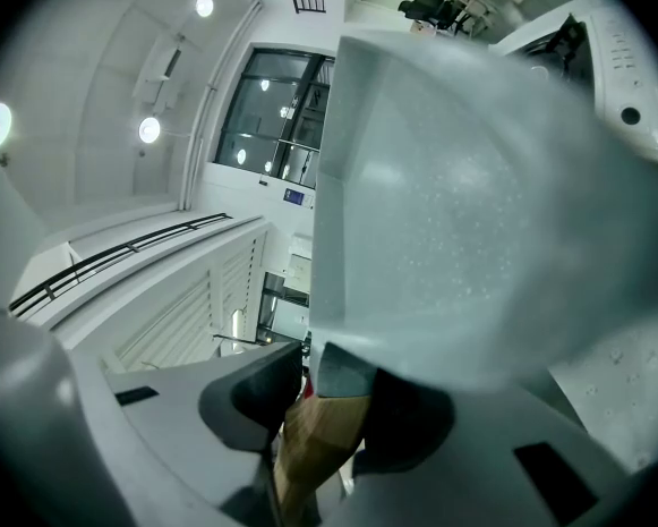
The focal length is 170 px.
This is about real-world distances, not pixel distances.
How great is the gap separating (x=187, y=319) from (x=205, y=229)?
1427 millimetres

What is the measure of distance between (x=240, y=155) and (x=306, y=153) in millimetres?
1695

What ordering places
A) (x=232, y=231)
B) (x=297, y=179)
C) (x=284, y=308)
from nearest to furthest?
1. (x=232, y=231)
2. (x=297, y=179)
3. (x=284, y=308)

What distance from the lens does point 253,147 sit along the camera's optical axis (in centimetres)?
355.2

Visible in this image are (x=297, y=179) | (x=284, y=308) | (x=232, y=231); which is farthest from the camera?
(x=284, y=308)

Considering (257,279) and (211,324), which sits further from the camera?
(257,279)

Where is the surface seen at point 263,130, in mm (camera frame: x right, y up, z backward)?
(-1605, 3227, -3402)

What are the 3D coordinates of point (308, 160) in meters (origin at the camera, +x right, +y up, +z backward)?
(-0.484, 2.435, -3.668)

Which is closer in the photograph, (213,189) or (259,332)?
(213,189)

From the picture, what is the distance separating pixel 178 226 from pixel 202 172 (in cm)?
189.5

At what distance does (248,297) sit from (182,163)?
390.6 centimetres

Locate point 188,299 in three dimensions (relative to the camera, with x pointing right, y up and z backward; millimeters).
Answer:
(-2105, -547, -2125)

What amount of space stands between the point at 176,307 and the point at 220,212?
9.260 ft

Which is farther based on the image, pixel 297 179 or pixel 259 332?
pixel 259 332

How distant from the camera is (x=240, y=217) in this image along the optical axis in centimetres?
391.1

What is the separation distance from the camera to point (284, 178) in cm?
380.9

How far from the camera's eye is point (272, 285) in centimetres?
485.0

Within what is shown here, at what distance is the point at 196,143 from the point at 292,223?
3.26 meters

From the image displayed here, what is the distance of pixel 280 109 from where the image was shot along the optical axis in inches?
125.89

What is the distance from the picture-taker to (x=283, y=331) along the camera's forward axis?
5250 millimetres

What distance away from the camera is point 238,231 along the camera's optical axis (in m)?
2.89

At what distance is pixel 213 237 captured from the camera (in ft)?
7.73

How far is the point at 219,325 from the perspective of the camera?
307.5 cm
